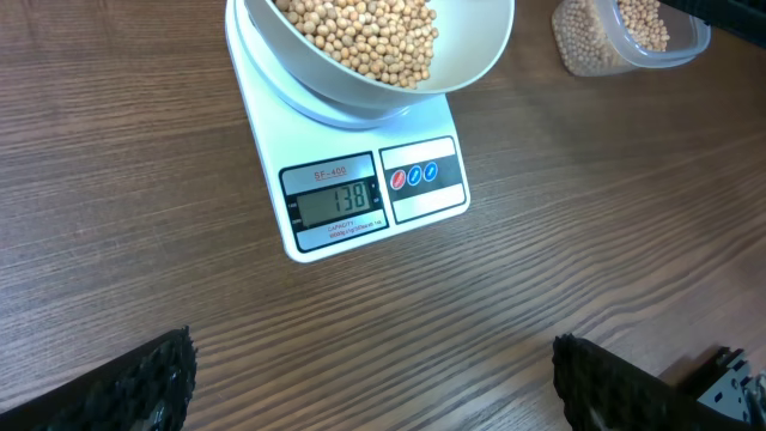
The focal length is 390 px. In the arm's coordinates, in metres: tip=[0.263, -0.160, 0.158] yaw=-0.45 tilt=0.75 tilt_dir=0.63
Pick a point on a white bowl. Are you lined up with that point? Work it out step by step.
White bowl: pixel (474, 22)
Going straight down, the gripper lands at: (275, 314)
Error right in the picture ≈ 0.106 m
Error up in the picture ≈ 0.191 m
Picture right, in the arm's axes = (cos(yaw), sin(yaw)) = (cos(-0.45), sin(-0.45)) = (0.900, -0.435)
Picture up, in the arm's axes = (-sin(yaw), cos(yaw)) = (0.435, 0.900)
Move = error right × picture right + error up × picture up = 0.106 × (0.900, -0.435) + 0.191 × (0.435, 0.900) = (0.178, 0.126) m
Goal = tip + move = (0.263, -0.160) + (0.178, 0.126) = (0.441, -0.034) m
Distance to move = √(0.178² + 0.126²) = 0.218 m
Lined up (within 0.02 m)? 0.218 ≥ 0.02, so no
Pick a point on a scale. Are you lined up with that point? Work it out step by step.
Scale: pixel (363, 165)
Going straight down, the gripper lands at: (275, 314)
Error right in the picture ≈ 0.050 m
Error up in the picture ≈ 0.100 m
Picture right, in the arm's axes = (cos(yaw), sin(yaw)) = (cos(-0.45), sin(-0.45)) = (0.900, -0.435)
Picture up, in the arm's axes = (-sin(yaw), cos(yaw)) = (0.435, 0.900)
Move = error right × picture right + error up × picture up = 0.050 × (0.900, -0.435) + 0.100 × (0.435, 0.900) = (0.089, 0.068) m
Goal = tip + move = (0.263, -0.160) + (0.089, 0.068) = (0.352, -0.092) m
Distance to move = √(0.089² + 0.068²) = 0.112 m
Lined up (within 0.02 m)? 0.112 ≥ 0.02, so no
